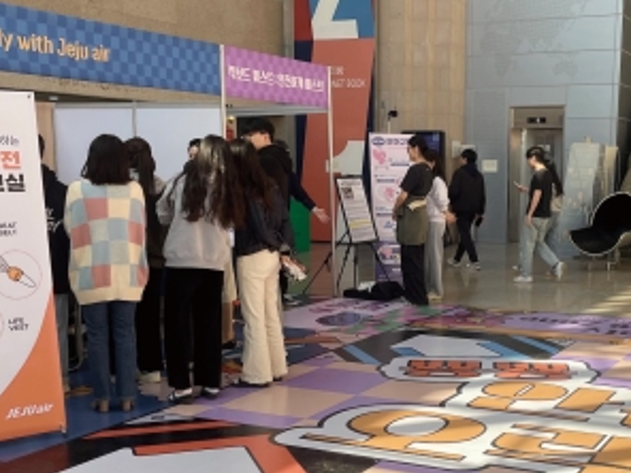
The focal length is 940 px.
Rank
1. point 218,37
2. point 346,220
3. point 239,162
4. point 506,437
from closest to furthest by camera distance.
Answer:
point 506,437
point 239,162
point 346,220
point 218,37

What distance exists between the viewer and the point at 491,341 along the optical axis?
24.4 feet

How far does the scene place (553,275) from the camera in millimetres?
11648

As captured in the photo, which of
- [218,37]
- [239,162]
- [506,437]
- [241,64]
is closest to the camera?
[506,437]

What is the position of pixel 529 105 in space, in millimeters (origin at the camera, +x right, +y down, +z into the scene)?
(3586, -2186, 15655)

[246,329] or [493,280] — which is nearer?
[246,329]

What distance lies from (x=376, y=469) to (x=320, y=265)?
8375 mm

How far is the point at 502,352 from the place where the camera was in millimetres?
7018

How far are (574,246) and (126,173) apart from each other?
29.7 feet

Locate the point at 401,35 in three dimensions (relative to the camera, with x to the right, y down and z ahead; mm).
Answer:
(1435, -3269, 15643)

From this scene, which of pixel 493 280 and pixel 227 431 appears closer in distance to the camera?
pixel 227 431

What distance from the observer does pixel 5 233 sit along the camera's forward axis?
4933 mm

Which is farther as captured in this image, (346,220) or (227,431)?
(346,220)

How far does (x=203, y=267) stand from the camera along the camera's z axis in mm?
5776

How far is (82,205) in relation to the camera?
5.31m

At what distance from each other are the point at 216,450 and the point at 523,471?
1559 mm

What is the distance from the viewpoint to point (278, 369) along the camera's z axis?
633cm

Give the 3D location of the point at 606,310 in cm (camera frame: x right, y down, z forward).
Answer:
(286, 71, 897)

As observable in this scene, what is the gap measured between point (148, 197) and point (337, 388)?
174cm

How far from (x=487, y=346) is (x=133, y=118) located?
3.24 meters

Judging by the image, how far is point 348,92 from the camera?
52.4 feet

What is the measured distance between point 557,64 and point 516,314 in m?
7.86

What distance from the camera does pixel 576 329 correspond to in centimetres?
797
